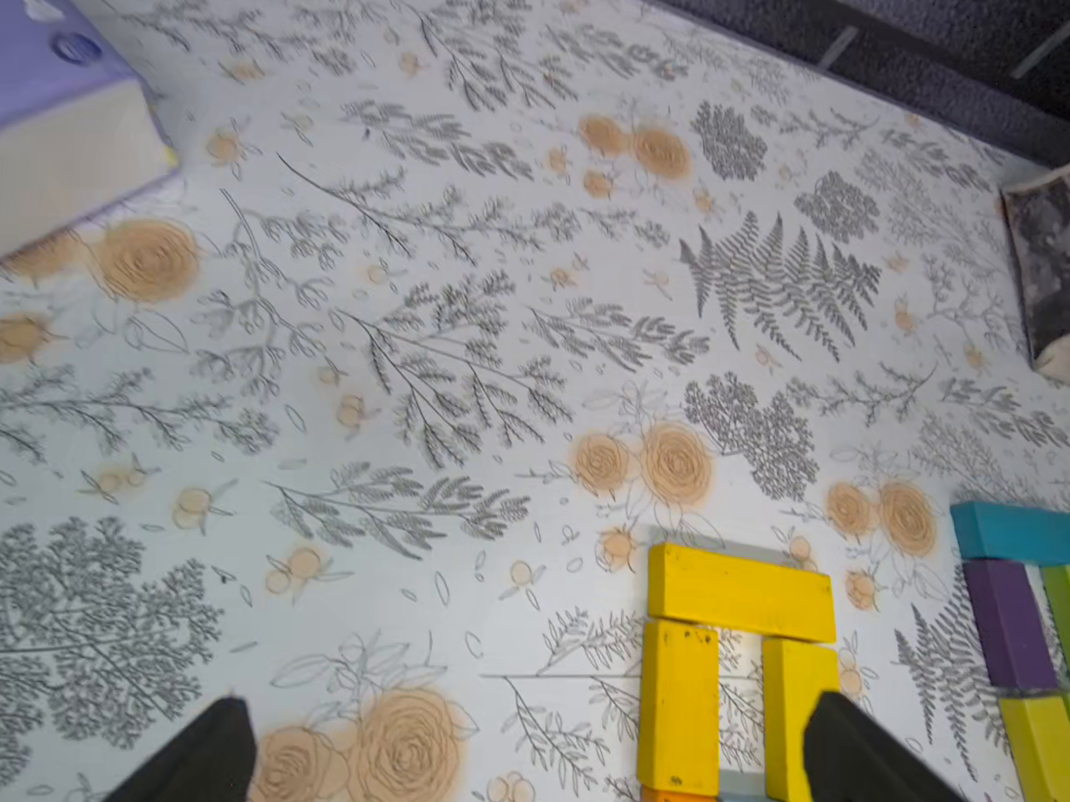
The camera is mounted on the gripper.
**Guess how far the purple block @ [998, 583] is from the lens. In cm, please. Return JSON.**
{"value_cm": 31.1}

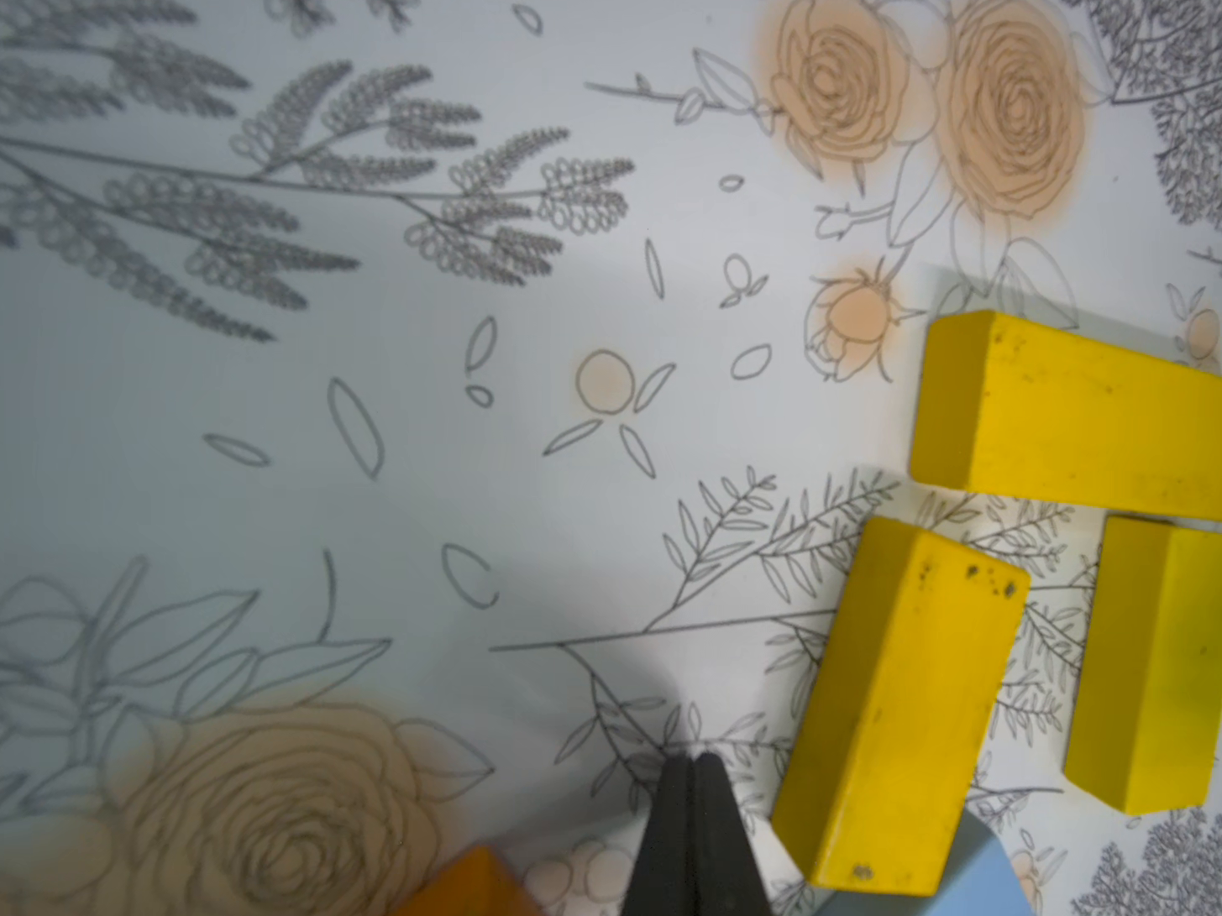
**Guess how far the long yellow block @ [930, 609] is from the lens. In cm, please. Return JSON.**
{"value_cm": 9.7}

